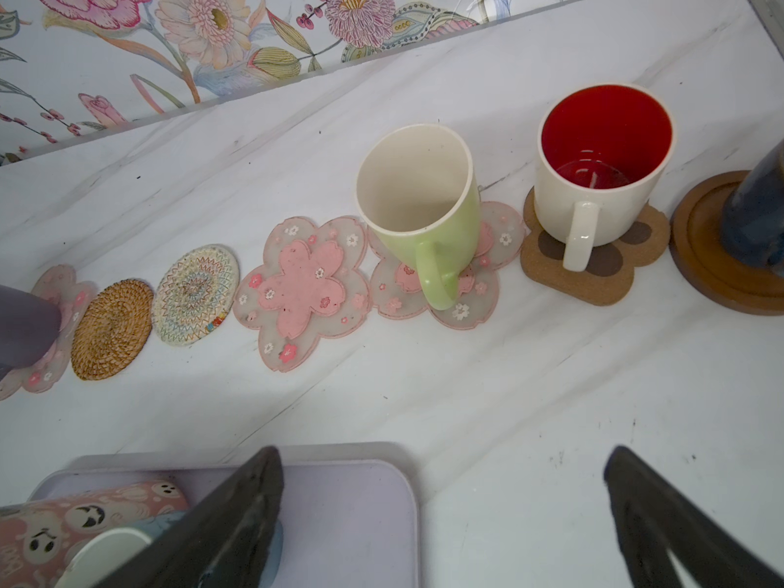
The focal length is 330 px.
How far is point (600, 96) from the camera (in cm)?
23.3
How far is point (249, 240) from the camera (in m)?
0.370
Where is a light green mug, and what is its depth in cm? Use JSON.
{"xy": [415, 188], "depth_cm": 27.3}
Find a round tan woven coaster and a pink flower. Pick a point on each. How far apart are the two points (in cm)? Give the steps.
Round tan woven coaster: at (114, 327), depth ≈ 36.7 cm
Pink flower: at (359, 19), depth ≈ 43.3 cm
Difference across the image ≈ 45.2 cm
Depth difference = 43.3 - 36.7 = 6.6 cm
Distance = sqrt(difference across the image^2 + depth difference^2) = sqrt(45.2^2 + 6.6^2) = 45.7 cm
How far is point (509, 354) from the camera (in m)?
0.266
